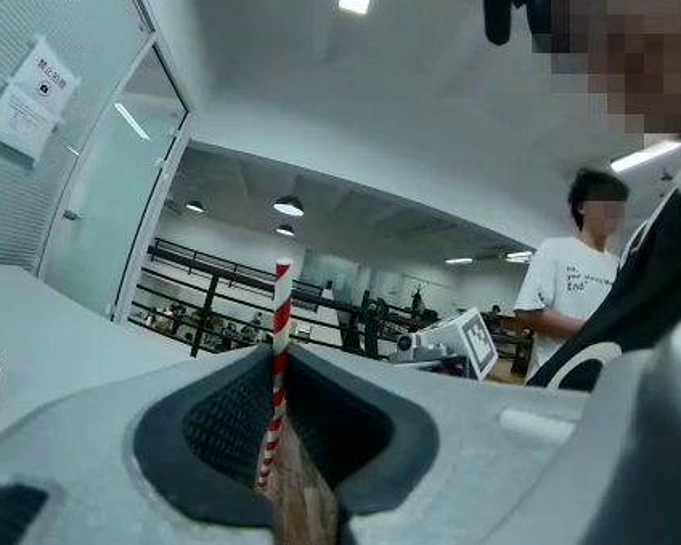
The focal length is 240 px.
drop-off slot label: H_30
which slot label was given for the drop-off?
the drop-off slot label is H_30.
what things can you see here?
there's a red and white striped straw in the gripper, a glass door with a sign beside it, black railings, hanging lamps, a white panel with a black and white marker, and people on the right.
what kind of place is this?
an indoor workspace with railings and a glass door
In this picture, how far from the camera is the straw at pixel x=280, y=344, in m? Reply in plain English.
Depth: 0.10 metres.
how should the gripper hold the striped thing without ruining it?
squeeze it gently, since too much pressure could crush or bend it.
